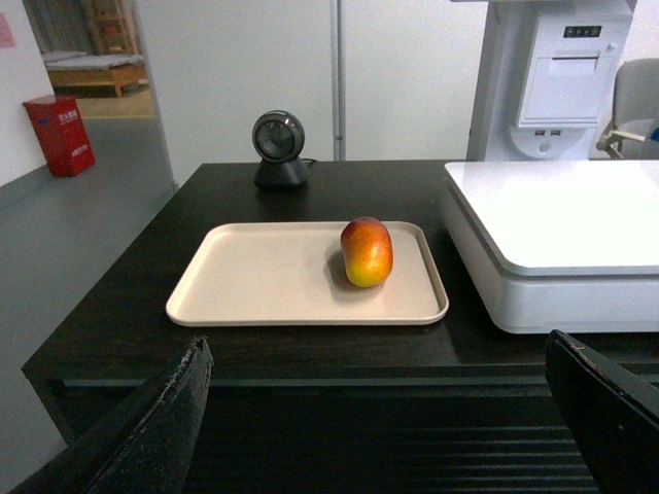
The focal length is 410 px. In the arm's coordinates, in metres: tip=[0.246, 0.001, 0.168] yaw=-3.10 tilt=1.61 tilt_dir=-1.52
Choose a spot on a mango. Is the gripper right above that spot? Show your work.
Mango: at (367, 251)
Spot straight below the gripper: below the image
Error right in the image ≈ 0.022 m
Error up in the image ≈ 0.329 m
Image right, in the arm's axes = (cos(yaw), sin(yaw)) = (cos(-3.10), sin(-3.10)) = (-0.999, -0.042)
Image up, in the arm's axes = (-sin(yaw), cos(yaw)) = (0.042, -0.999)
Move = error right * image right + error up * image up = 0.022 * (-0.999, -0.042) + 0.329 * (0.042, -0.999) = (-0.008, -0.330) m
New position = tip + move = (0.246, 0.001) + (-0.008, -0.330) = (0.238, -0.329) m
Length of the move = sqrt((-0.008)^2 + (-0.330)^2) = 0.330 m
Lined up (within 0.02 m)? 0.330 >= 0.02, so no
